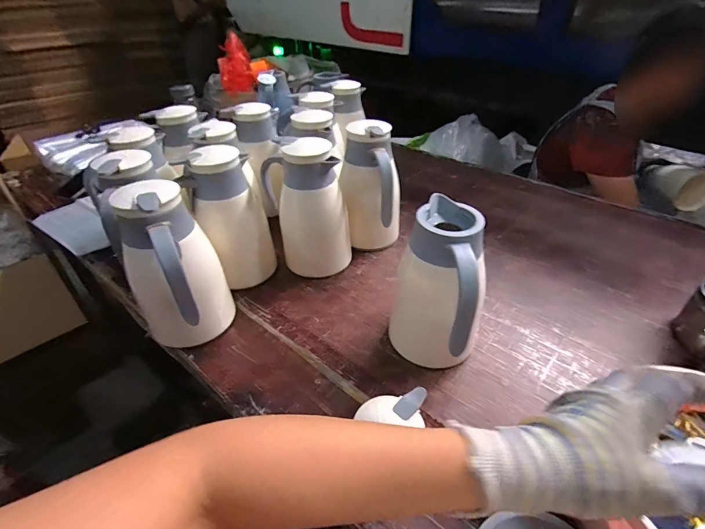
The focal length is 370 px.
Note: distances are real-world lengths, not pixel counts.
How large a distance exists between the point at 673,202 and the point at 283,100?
4.707 feet

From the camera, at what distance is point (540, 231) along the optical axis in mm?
900

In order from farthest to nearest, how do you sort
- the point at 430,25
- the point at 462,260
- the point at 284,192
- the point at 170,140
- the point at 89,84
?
1. the point at 89,84
2. the point at 430,25
3. the point at 170,140
4. the point at 284,192
5. the point at 462,260

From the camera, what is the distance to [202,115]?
33.01 inches

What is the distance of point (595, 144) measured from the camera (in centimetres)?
118.0

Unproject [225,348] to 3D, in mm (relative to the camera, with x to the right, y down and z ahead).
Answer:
(-206, 136, 605)

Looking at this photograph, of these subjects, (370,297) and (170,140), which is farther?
(170,140)

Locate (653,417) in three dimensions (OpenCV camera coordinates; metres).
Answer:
(0.188, 0.095, 0.233)

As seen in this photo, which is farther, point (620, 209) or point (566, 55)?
point (566, 55)

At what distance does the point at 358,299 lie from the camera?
69.4 centimetres

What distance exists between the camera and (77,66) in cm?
215.7

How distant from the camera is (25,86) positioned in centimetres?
192.4

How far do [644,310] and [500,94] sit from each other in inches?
63.34

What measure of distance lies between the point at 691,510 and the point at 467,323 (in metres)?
0.26

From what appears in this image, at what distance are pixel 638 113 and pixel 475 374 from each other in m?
1.29

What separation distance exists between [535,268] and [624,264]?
0.20 m

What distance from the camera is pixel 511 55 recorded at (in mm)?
1764

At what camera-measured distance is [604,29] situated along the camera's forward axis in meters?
1.49

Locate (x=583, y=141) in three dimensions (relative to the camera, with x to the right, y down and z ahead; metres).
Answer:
(0.738, -0.393, 1.190)

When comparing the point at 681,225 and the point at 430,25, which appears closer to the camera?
the point at 681,225

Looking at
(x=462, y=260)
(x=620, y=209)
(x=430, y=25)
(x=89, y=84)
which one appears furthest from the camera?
(x=89, y=84)

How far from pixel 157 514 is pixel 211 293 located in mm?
452

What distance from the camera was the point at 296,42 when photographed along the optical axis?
2438 mm
